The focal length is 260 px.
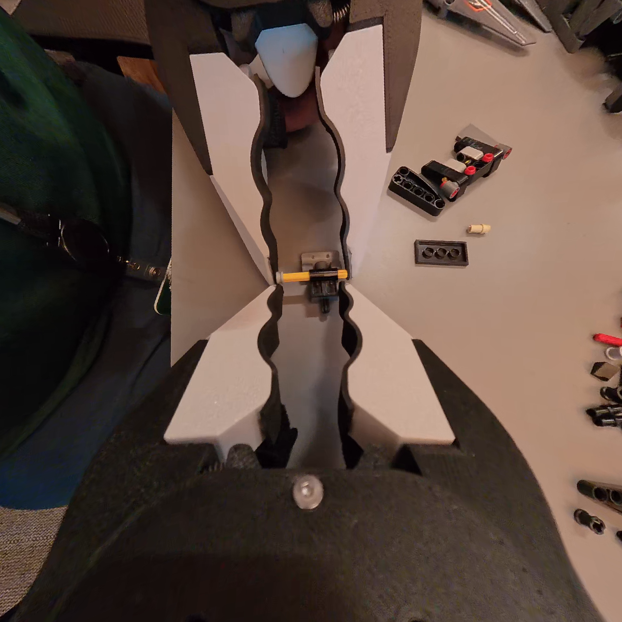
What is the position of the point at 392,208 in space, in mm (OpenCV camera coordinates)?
(55, -69, 176)

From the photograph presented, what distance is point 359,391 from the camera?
0.074m

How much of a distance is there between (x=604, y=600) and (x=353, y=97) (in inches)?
9.98

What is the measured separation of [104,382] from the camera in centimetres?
22.9

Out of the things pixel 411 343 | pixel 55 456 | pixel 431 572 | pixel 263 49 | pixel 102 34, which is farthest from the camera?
pixel 102 34

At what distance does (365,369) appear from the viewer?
81 mm

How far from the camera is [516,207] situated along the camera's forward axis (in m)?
0.176

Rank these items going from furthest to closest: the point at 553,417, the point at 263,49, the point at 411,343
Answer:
the point at 553,417
the point at 263,49
the point at 411,343

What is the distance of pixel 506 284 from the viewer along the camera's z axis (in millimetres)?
163

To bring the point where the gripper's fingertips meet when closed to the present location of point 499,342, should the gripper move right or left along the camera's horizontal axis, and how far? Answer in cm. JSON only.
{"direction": "right", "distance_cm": 11.0}

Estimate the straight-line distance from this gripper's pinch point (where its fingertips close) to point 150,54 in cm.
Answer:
36.0

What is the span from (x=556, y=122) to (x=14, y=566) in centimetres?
147.2

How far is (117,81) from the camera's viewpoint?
0.888 feet

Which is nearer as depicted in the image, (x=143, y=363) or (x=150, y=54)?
(x=143, y=363)

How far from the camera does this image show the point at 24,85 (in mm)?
149

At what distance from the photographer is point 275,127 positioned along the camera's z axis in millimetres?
140

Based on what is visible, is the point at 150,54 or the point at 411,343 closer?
the point at 411,343

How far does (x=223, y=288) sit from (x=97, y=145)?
16.0cm

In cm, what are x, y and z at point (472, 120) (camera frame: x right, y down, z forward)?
(12.0, -14.2, 19.4)

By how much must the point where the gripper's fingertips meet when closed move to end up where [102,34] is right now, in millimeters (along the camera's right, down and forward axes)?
(-225, -283, 128)

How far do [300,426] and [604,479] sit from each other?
16.0cm

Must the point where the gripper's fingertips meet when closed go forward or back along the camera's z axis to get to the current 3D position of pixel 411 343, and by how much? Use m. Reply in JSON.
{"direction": "back", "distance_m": 0.061}

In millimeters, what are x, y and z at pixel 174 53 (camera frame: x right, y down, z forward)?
(-52, -98, 99)

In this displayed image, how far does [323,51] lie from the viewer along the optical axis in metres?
0.117

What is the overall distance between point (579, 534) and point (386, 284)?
0.516 feet

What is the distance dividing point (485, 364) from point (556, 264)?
0.083m

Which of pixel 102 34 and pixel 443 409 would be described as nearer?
pixel 443 409
